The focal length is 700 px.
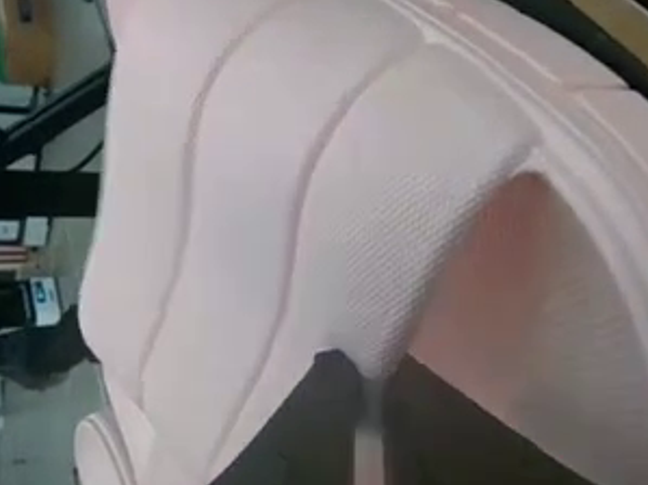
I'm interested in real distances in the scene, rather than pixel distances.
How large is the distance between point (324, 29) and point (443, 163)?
36 millimetres

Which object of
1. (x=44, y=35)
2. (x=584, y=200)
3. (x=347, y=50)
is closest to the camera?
(x=584, y=200)

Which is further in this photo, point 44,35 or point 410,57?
point 44,35

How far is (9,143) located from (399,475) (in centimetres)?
55.2

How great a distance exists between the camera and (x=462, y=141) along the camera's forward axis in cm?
9.5

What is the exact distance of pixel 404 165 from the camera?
0.097 m

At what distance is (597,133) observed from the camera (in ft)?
0.308

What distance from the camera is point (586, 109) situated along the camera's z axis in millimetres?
96

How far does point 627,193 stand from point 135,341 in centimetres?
11.8

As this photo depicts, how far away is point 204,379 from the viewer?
142 mm

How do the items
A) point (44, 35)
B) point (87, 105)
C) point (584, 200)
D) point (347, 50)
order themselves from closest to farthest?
point (584, 200), point (347, 50), point (87, 105), point (44, 35)

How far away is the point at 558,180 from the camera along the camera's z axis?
3.61 inches

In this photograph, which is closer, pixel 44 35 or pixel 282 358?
pixel 282 358

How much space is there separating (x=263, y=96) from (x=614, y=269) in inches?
2.42

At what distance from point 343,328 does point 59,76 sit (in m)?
5.360

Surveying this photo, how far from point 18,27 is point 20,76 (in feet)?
1.211

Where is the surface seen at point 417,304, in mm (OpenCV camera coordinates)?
(13, 8, 96)

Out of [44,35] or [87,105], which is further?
[44,35]

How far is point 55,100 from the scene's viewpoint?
0.555 meters

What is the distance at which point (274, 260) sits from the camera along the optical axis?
117 mm

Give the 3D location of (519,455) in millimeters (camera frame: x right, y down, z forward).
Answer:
(20, 22, 71)

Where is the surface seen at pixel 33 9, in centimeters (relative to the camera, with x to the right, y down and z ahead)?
(-220.1, -176.4, 524.9)

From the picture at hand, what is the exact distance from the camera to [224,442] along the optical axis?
0.137 meters
